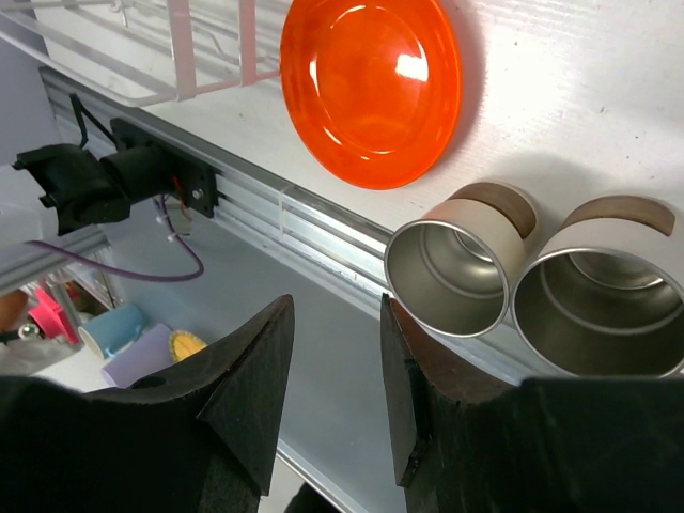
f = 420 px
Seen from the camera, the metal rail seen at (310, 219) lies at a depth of 16.3 inches.
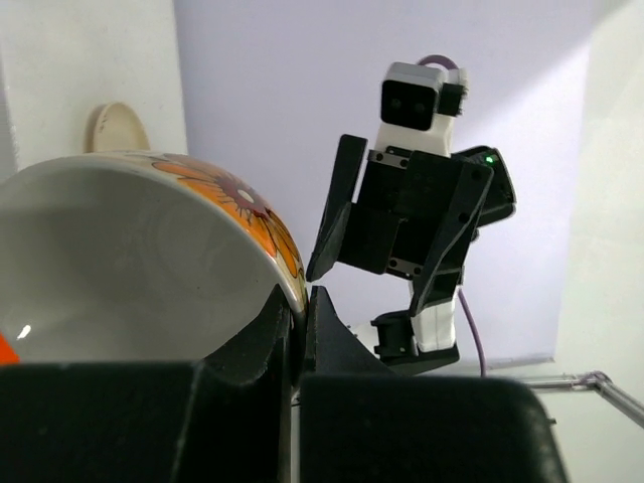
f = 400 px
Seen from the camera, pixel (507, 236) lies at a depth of 36.0 inches.
